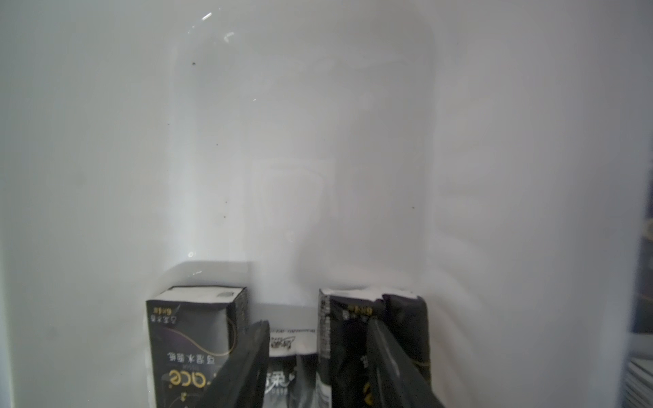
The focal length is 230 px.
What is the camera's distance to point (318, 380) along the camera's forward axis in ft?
0.338

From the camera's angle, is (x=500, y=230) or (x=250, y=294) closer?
(x=500, y=230)

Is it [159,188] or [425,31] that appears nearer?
[425,31]

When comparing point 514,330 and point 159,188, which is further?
point 159,188

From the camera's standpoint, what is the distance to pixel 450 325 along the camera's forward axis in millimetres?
108

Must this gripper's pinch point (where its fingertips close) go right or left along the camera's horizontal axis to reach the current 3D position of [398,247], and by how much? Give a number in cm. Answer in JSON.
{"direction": "right", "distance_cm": 3.8}

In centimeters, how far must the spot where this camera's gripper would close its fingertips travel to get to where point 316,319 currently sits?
2.6

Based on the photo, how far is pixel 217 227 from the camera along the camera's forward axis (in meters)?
0.126

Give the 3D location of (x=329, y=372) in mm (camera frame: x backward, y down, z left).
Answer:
(-99, 68, -4)

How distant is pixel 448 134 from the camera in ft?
0.328

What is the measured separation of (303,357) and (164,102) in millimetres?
144

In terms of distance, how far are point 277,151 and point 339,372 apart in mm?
98

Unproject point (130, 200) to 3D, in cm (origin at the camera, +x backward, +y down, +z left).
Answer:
(-13.7, -0.2, 11.3)

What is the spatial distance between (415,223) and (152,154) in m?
0.147

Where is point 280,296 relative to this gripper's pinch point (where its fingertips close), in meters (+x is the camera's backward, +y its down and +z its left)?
(-0.028, -0.005, 0.021)

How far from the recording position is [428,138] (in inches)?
4.02

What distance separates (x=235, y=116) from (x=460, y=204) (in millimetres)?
116

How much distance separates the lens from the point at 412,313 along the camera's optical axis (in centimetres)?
9.6

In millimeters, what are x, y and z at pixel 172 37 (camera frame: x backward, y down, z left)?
(-123, -83, 79)

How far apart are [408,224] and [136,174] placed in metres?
0.154

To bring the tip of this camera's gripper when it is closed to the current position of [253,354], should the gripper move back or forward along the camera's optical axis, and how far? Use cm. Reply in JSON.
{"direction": "back", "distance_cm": 2.1}

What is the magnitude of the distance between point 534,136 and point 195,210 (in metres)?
0.163

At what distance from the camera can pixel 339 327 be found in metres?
0.099

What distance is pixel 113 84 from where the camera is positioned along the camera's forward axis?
5.18 inches

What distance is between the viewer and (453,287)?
4.19 inches
